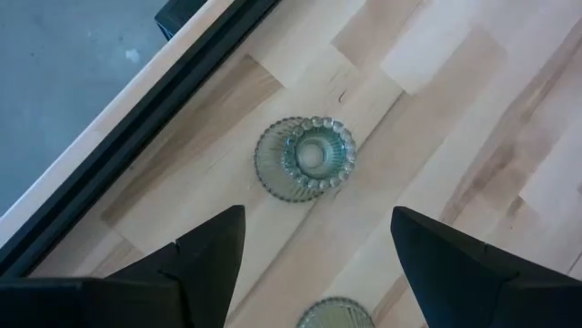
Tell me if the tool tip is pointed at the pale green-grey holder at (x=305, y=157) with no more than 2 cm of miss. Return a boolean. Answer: true
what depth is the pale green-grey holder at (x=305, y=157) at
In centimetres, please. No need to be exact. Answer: 16
